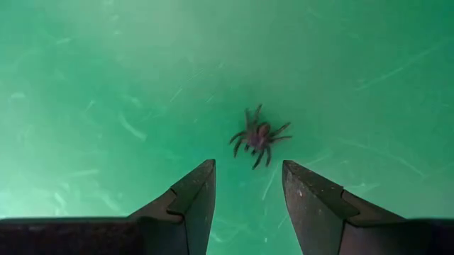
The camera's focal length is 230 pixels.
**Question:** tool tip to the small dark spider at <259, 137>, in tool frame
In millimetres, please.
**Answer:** 7 to the right, 6 up, 27 forward

